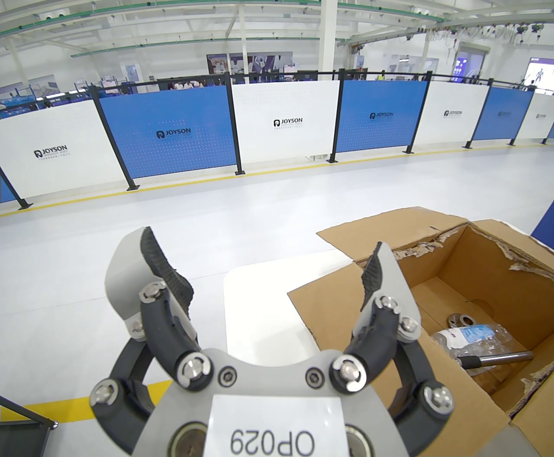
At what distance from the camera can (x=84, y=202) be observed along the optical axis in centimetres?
232.2

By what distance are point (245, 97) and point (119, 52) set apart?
23.082 feet

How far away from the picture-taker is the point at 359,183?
8.400 feet

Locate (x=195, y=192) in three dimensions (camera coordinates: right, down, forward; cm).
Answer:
(-87.2, -49.0, 244.9)

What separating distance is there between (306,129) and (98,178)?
2727 mm

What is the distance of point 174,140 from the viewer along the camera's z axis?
8.089 feet

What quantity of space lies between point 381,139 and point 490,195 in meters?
1.58

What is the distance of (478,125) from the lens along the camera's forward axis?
3.51m

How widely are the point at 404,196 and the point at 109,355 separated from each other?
2.80 metres

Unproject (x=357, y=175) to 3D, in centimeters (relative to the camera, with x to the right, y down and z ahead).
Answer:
(118.8, -79.0, 277.0)

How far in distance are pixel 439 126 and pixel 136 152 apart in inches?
182.56

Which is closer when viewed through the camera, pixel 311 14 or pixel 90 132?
pixel 90 132

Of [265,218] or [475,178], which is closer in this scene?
[265,218]

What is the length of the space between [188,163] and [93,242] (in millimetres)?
1448

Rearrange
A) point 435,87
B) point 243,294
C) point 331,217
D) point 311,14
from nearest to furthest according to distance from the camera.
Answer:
point 243,294 < point 331,217 < point 435,87 < point 311,14

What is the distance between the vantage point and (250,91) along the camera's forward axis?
2353mm

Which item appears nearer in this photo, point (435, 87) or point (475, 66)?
point (435, 87)

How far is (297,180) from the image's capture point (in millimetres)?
2673

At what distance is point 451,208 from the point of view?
2019 millimetres

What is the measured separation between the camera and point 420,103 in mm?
2976

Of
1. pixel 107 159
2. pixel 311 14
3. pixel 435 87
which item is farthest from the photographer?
pixel 311 14

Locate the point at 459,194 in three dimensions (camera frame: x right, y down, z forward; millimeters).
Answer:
(2204, -458, 2279)

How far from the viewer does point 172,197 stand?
2.35 metres
